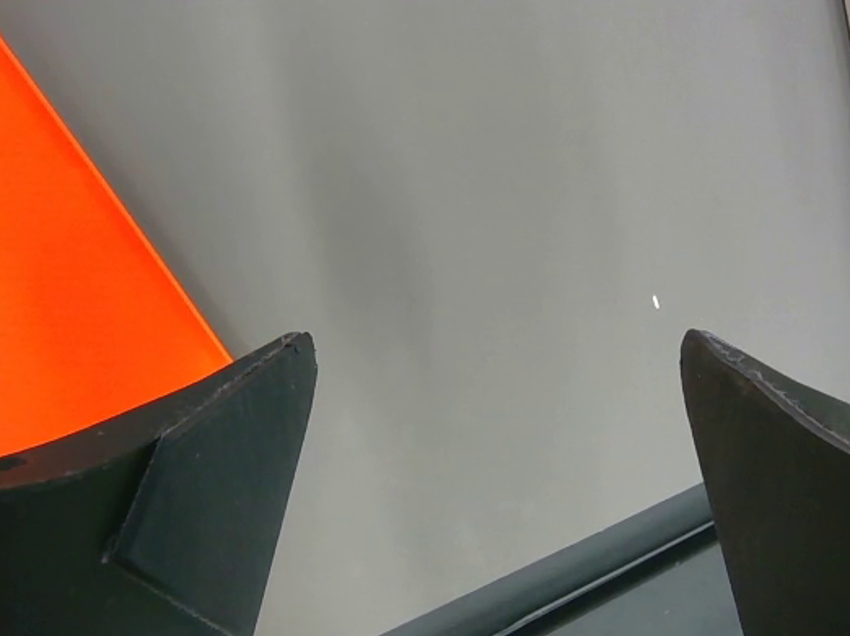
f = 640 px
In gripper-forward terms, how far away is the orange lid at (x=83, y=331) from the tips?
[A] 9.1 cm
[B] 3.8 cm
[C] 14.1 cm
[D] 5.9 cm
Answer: [D]
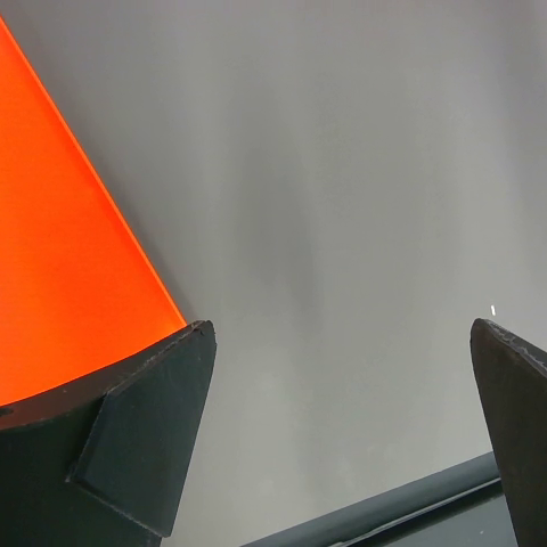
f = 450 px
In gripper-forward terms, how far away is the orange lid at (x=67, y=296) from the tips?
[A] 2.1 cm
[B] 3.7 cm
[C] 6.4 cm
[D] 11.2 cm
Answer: [C]
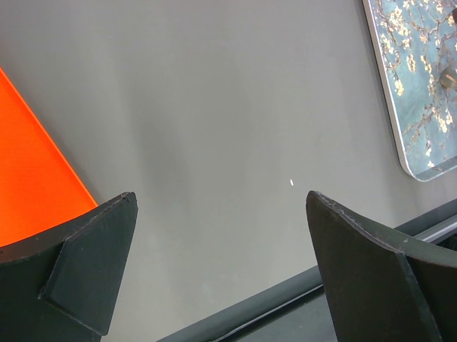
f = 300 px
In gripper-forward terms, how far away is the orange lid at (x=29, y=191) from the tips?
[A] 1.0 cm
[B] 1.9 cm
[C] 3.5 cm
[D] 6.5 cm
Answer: [D]
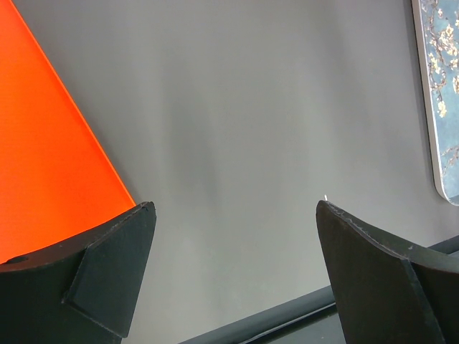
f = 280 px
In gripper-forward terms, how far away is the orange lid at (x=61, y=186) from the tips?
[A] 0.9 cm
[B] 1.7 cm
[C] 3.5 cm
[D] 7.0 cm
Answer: [D]
